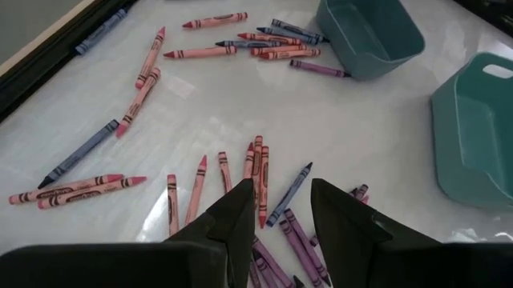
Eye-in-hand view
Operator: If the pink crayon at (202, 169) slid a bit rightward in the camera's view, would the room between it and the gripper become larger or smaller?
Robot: smaller
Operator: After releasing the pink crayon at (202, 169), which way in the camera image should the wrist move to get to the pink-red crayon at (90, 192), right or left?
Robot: left
